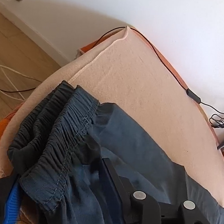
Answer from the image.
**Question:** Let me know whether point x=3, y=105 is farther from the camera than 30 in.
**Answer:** nope

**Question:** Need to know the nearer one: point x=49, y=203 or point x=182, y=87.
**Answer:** I'd say point x=49, y=203.

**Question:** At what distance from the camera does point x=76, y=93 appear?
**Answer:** Depth: 5.7 in.

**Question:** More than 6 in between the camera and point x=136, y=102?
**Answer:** yep

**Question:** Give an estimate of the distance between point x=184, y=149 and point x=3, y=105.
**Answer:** Estimated: 19.9 in.

